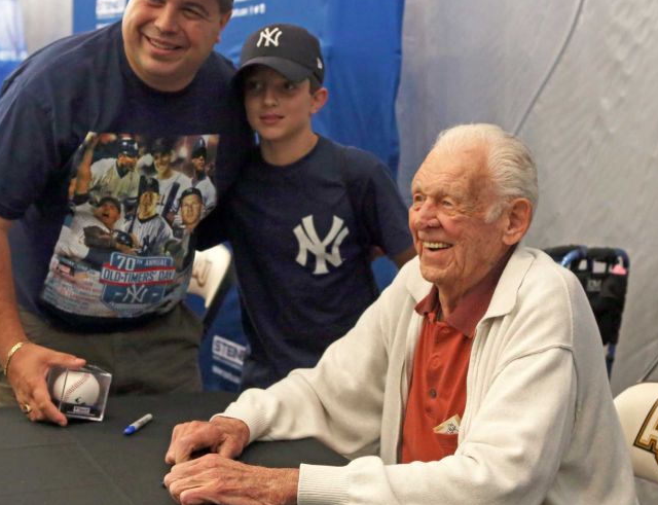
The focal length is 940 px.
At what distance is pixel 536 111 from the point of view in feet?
12.4

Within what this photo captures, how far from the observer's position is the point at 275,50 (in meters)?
2.60

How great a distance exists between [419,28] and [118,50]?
2.26m

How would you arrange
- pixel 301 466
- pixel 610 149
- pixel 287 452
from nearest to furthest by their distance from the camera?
pixel 301 466, pixel 287 452, pixel 610 149

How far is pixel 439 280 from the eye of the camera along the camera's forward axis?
1.82 meters

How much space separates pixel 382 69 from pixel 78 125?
6.02 feet

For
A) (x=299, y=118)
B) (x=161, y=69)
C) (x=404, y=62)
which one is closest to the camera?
(x=161, y=69)

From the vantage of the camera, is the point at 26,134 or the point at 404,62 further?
the point at 404,62

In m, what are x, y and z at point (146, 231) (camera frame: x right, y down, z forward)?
(-0.44, -0.05, 2.26)

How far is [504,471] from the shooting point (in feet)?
5.00

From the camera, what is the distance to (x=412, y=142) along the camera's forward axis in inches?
170

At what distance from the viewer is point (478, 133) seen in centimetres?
178

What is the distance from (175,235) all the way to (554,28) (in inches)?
79.6

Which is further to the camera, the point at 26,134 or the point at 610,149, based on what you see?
the point at 610,149

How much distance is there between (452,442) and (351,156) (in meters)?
1.13

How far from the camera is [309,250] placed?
2652 mm

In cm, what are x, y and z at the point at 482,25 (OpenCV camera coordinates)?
(65, -97, 398)

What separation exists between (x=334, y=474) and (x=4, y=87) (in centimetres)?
131

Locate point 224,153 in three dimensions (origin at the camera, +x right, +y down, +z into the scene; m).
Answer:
(-0.28, -0.26, 2.49)

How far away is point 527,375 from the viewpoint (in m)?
1.58

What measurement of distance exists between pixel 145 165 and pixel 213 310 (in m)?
1.22

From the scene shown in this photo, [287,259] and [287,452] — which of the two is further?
[287,259]

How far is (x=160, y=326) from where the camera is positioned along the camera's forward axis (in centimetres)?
248
